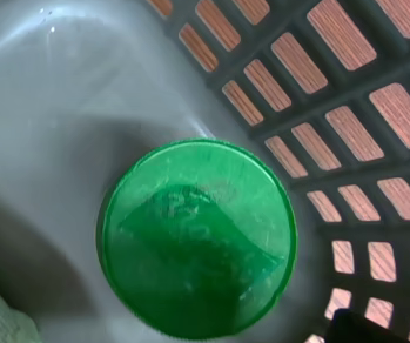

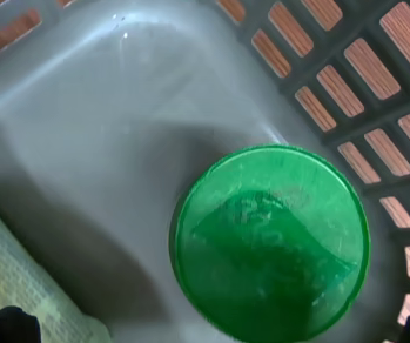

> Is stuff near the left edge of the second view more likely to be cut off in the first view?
Yes
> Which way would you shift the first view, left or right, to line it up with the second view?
Right
